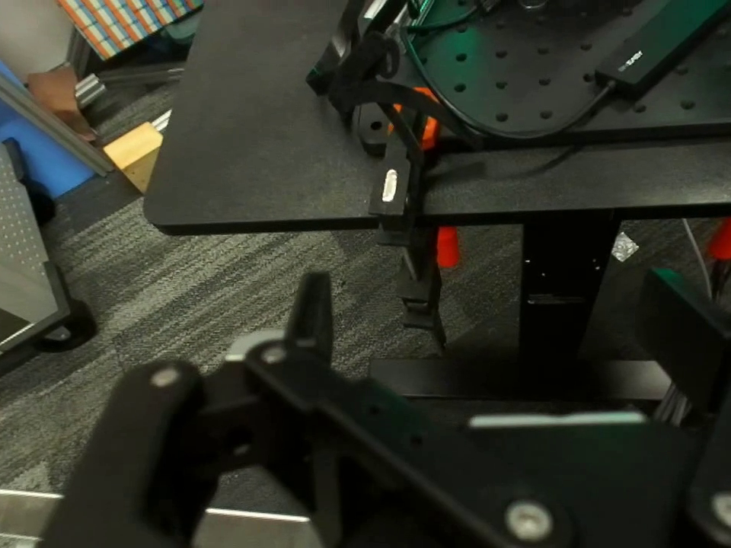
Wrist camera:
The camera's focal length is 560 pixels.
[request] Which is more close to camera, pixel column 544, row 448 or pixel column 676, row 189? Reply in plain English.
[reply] Comparing pixel column 544, row 448 with pixel column 676, row 189, the nearer to the camera is pixel column 544, row 448.
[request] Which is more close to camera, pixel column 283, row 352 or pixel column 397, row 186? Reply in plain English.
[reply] Comparing pixel column 283, row 352 with pixel column 397, row 186, the nearer to the camera is pixel column 283, row 352.
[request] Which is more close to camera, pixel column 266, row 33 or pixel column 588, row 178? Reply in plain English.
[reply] Comparing pixel column 266, row 33 with pixel column 588, row 178, the nearer to the camera is pixel column 588, row 178.
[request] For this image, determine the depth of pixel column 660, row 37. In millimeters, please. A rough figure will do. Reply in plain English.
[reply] Looking through the camera, pixel column 660, row 37 is about 360 mm away.
